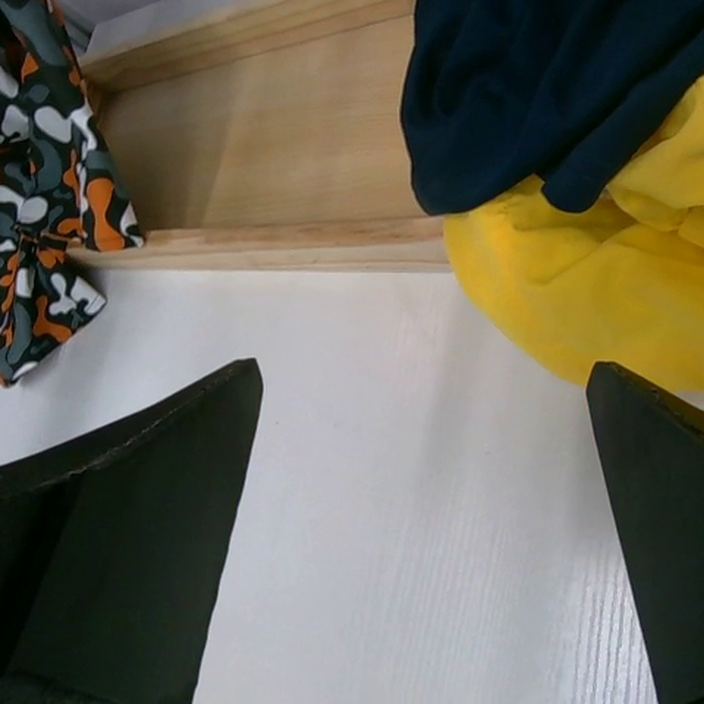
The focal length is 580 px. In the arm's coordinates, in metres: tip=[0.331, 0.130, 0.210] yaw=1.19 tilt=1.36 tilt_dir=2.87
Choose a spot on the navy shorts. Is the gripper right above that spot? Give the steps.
Navy shorts: at (578, 88)
Spot straight below the gripper: (590, 519)
Error right in the picture: about 0.051 m, after correcting for the viewing angle (in raw pixels, the point is left of the landing spot)
Error up in the picture: about 0.109 m
Picture right, in the arm's axes = (cos(yaw), sin(yaw)) = (cos(1.19), sin(1.19)) = (0.372, 0.928)
Picture up, in the arm's axes = (-sin(yaw), cos(yaw)) = (-0.928, 0.372)
Move = error right * picture right + error up * picture up = 0.051 * (0.372, 0.928) + 0.109 * (-0.928, 0.372) = (-0.082, 0.088) m
Target = tip + move = (0.331, 0.130) + (-0.082, 0.088) = (0.249, 0.218) m
Distance to move = sqrt((-0.082)^2 + 0.088^2) = 0.120 m
Lined up (within 0.02 m)? 0.120 >= 0.02, so no
